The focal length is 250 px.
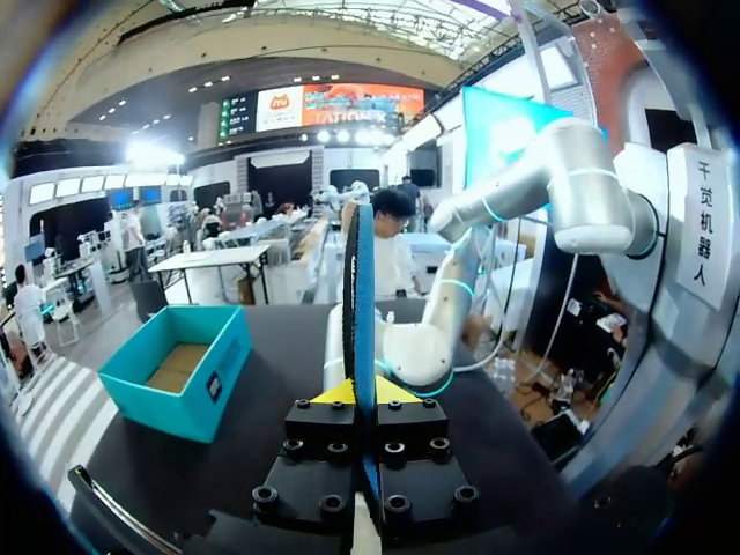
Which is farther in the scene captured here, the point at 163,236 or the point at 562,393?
the point at 163,236

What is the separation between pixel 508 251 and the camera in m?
2.30

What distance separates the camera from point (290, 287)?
2400 mm

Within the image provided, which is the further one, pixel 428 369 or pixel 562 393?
pixel 562 393

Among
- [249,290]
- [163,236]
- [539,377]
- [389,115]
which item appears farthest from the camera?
[389,115]

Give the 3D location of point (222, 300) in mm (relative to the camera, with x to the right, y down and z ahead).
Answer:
(-1760, 203, 2594)

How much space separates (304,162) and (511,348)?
592.0 centimetres

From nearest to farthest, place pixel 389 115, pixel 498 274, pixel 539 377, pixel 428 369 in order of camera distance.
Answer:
pixel 428 369 → pixel 539 377 → pixel 498 274 → pixel 389 115

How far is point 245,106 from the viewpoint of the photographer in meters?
4.48

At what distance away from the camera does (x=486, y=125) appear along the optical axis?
0.97 metres

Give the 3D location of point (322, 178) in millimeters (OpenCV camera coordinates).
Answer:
(-1154, -2639, 5708)

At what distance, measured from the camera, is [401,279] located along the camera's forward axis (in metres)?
1.38

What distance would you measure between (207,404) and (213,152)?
6993mm

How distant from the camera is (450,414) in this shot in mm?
449

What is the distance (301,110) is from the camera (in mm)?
4826

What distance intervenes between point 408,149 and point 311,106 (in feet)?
8.81

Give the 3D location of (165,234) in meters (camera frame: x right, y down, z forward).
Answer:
(-4.445, -1.083, 3.950)

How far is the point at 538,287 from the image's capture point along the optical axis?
1.54 meters

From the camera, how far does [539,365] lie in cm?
156.3

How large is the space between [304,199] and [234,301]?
3999mm

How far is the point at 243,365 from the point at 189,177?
6.87 m

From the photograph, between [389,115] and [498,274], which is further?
[389,115]

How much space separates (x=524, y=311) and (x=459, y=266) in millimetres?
1619
